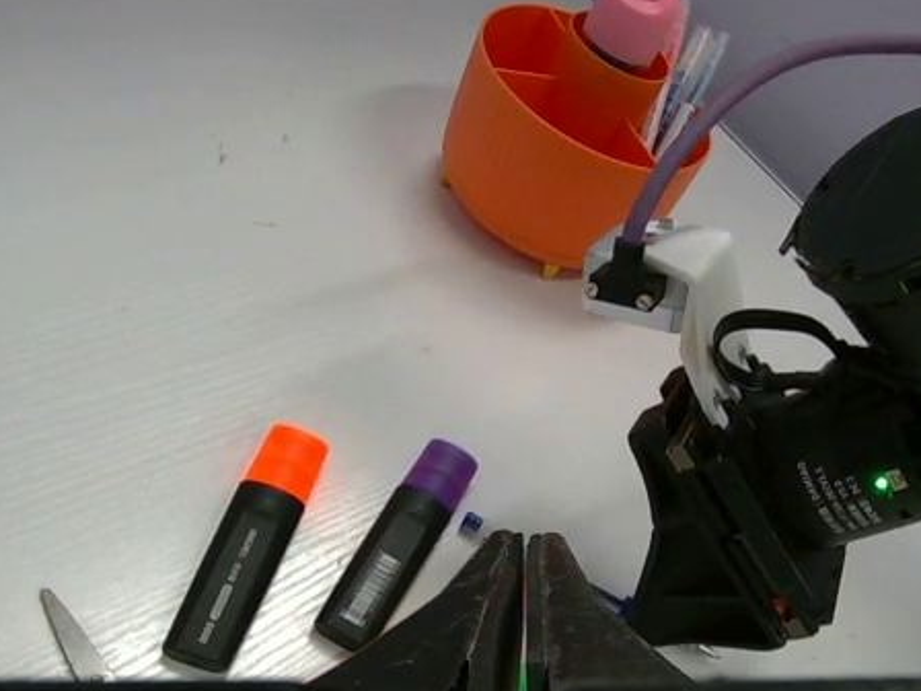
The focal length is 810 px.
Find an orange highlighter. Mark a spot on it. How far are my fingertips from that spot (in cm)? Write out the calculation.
Where the fingertips would meet: pixel (522, 545), depth ~ 14.9 cm
Orange highlighter: pixel (258, 523), depth ~ 30.9 cm
Ahead = object depth - fingertip depth = 30.9 - 14.9 = 16.0 cm
Right of the fingertips ~ -10.8 cm
Down from the fingertips ~ 0.9 cm
Total distance = sqrt(ahead**2 + right**2 + down**2) = sqrt(16.0**2 + (-10.8)**2 + 0.9**2) = 19.3 cm
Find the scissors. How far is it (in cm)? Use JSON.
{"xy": [81, 652], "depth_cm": 27.0}
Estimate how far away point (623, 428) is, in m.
0.448
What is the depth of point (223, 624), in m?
0.285
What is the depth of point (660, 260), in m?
0.258
